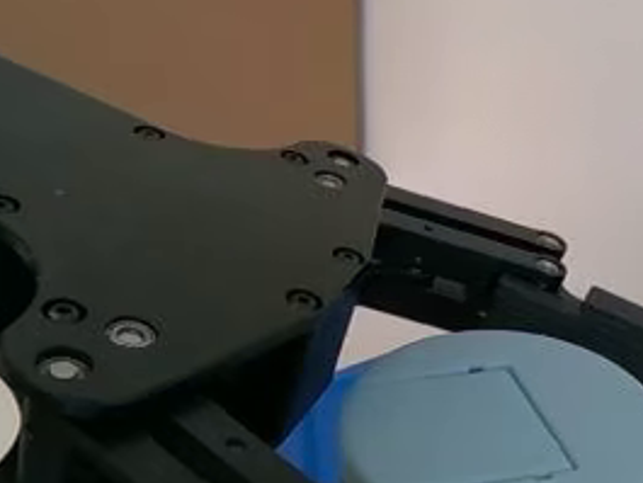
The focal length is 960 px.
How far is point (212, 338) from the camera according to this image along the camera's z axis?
0.396 ft

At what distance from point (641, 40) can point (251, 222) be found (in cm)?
50.8

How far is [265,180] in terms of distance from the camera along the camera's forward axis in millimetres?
160

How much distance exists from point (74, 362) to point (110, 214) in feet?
0.104

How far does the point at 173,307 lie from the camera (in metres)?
0.124

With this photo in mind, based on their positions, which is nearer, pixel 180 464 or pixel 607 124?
pixel 180 464

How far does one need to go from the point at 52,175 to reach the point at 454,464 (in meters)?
0.071

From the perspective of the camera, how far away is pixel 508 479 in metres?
0.119

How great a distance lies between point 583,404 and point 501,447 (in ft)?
0.052

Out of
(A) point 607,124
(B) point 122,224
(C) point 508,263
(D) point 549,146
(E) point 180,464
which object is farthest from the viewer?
(D) point 549,146

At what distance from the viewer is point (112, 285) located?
125 mm

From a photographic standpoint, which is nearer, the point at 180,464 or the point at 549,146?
the point at 180,464

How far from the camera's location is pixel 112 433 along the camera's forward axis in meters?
0.110

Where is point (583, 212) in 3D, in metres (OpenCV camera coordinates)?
(0.189, -0.021, 0.675)

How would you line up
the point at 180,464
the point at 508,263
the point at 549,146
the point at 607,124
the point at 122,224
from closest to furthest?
1. the point at 180,464
2. the point at 122,224
3. the point at 508,263
4. the point at 607,124
5. the point at 549,146

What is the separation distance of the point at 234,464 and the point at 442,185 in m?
0.728

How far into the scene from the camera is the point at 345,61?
875mm

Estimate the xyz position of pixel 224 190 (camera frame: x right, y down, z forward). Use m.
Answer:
(-0.015, -0.008, 0.154)

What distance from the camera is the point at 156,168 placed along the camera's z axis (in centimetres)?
15.4

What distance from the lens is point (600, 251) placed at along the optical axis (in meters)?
0.669

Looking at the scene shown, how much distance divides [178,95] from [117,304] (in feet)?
2.323

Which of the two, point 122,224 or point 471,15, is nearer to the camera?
point 122,224

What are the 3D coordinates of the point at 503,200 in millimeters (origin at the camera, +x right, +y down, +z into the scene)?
(146, -33, 755)
